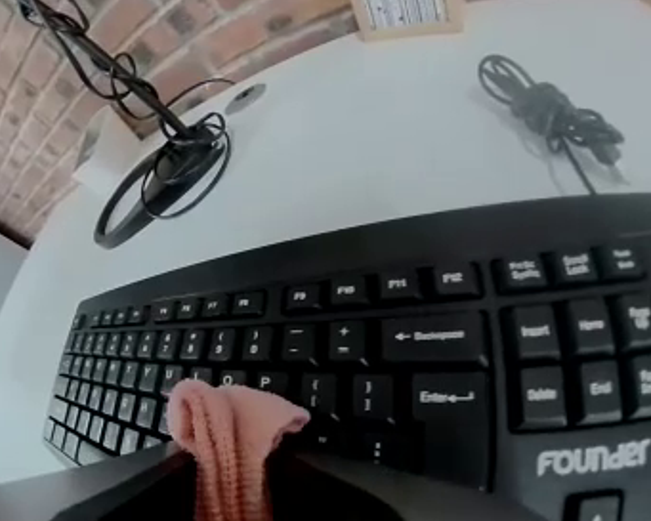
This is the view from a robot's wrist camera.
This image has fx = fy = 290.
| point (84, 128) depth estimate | 41.6 cm |
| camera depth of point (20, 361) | 24.3 cm |
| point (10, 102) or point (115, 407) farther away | Point (10, 102) |
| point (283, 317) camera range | 12.0 cm |
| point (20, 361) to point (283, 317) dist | 44.4 cm |
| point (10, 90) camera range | 30.3 cm |
